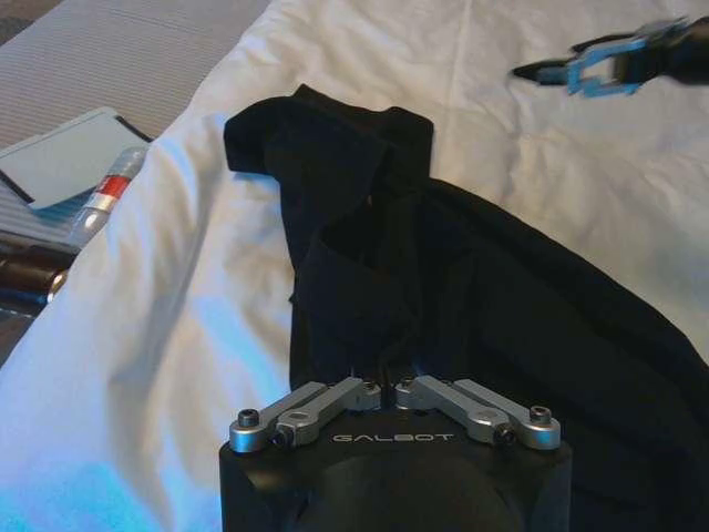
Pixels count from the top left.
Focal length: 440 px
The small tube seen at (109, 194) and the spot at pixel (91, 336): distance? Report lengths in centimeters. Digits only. 27.5
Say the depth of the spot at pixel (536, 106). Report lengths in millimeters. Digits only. 579
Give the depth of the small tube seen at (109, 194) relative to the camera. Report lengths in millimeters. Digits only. 538
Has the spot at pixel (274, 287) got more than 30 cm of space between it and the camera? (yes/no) yes
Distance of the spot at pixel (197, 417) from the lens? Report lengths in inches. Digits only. 12.7
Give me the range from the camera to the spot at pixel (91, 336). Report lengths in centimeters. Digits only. 32.8
